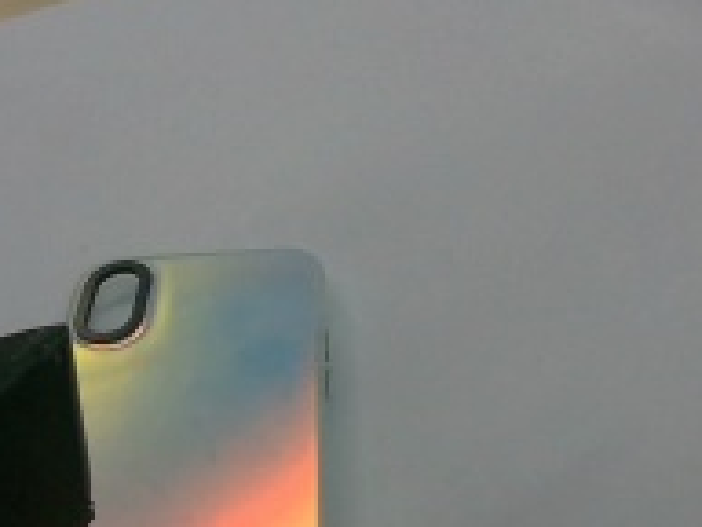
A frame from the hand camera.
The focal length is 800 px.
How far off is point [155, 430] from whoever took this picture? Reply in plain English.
Measured from the camera, point [155, 430] is 0.207 m away.
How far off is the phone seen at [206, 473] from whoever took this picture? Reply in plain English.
Measured from the camera, the phone seen at [206, 473] is 0.198 m away.
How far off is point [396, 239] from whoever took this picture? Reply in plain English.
Measured from the camera, point [396, 239] is 0.264 m away.
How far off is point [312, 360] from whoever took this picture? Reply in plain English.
Measured from the camera, point [312, 360] is 0.222 m away.
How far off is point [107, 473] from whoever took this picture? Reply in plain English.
Measured from the camera, point [107, 473] is 0.199 m away.
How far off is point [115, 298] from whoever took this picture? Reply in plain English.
Measured from the camera, point [115, 298] is 0.244 m away.
